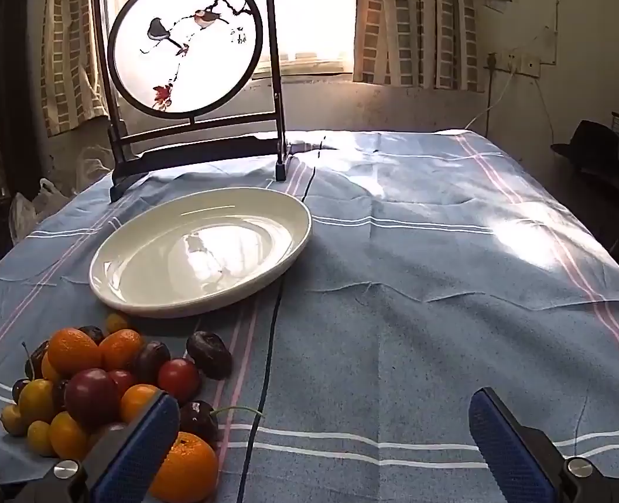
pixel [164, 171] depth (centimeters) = 73.2
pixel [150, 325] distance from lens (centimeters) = 30.8
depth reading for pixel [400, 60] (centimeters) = 99.6
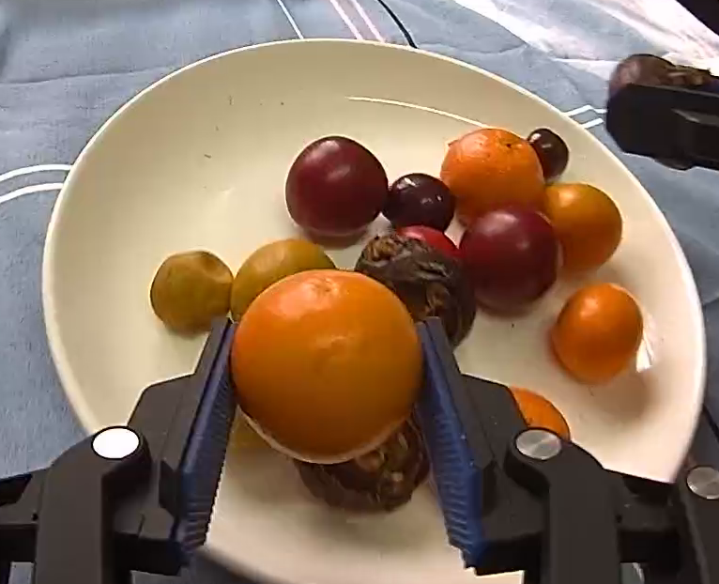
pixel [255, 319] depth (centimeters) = 10.4
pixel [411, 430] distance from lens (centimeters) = 16.9
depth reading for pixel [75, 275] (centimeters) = 17.5
